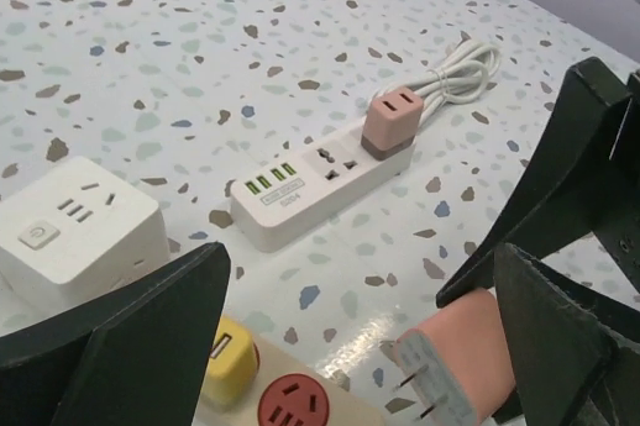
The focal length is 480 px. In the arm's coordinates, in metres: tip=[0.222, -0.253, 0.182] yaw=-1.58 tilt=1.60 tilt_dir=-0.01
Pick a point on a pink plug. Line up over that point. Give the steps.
Pink plug: pixel (458, 374)
Going straight down, the gripper lands at: (318, 406)
Gap right in the image ≈ 0.042 m
Gap up in the image ≈ -0.018 m (measured in the arm's xy plane; from this camera angle, the point appears above the landing spot)
Image right, in the arm's axes = (cos(yaw), sin(yaw)) = (cos(-1.58), sin(-1.58)) = (-0.009, -1.000)
Image up, in the arm's axes = (-sin(yaw), cos(yaw)) = (1.000, -0.009)
Move = gap right × image right + gap up × image up = 0.042 × (-0.009, -1.000) + (-0.018) × (1.000, -0.009) = (-0.018, -0.042) m
Goal = tip + move = (0.222, -0.253) + (-0.018, -0.042) = (0.204, -0.295) m
Length of the move = √((-0.018)² + (-0.042)²) = 0.046 m
Lined up before the move (within 0.02 m)? 0.046 ≥ 0.02, so no
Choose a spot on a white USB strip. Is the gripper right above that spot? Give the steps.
White USB strip: pixel (323, 183)
Going straight down, the gripper lands at: (318, 406)
Gap right in the image ≈ -0.010 m
Gap up in the image ≈ 0.154 m
Image right, in the arm's axes = (cos(yaw), sin(yaw)) = (cos(-1.58), sin(-1.58)) = (-0.009, -1.000)
Image up, in the arm's axes = (-sin(yaw), cos(yaw)) = (1.000, -0.009)
Move = gap right × image right + gap up × image up = -0.010 × (-0.009, -1.000) + 0.154 × (1.000, -0.009) = (0.154, 0.009) m
Goal = tip + move = (0.222, -0.253) + (0.154, 0.009) = (0.376, -0.244) m
Length of the move = √(0.154² + 0.009²) = 0.154 m
Lined up (within 0.02 m)? 0.154 ≥ 0.02, so no
